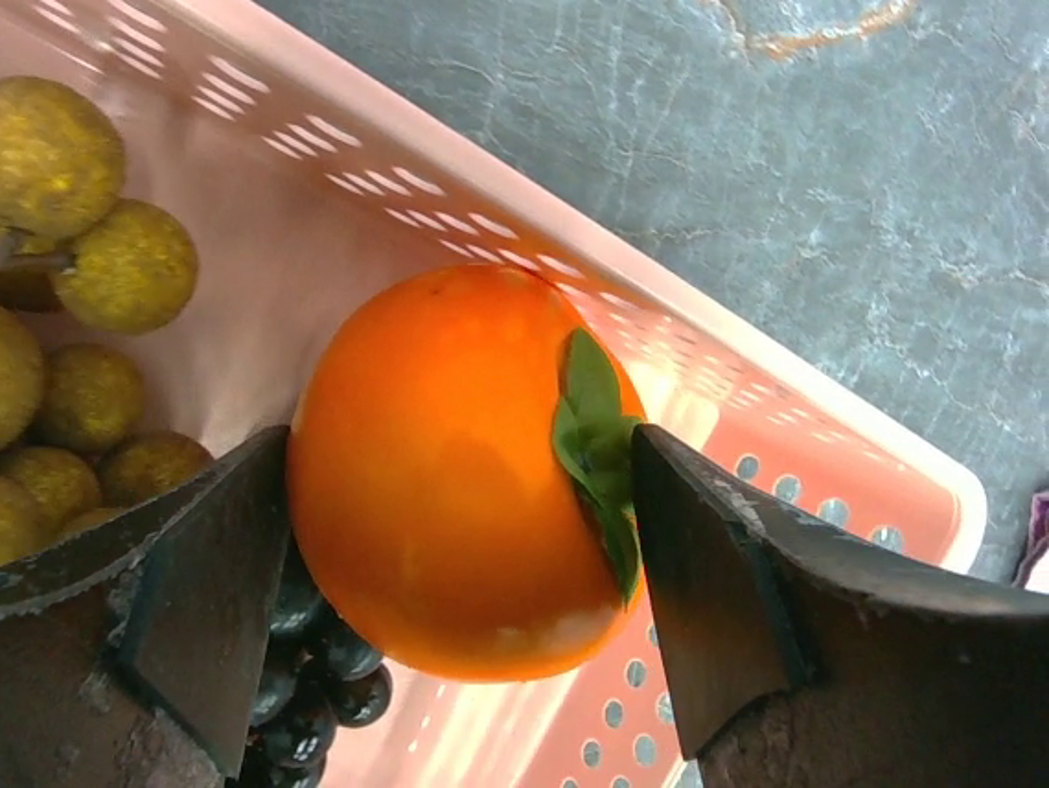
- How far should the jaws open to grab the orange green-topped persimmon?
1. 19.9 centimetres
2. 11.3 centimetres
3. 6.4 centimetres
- 3.
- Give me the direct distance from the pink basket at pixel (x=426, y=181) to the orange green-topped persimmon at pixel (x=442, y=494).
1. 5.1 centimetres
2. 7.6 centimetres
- 1.
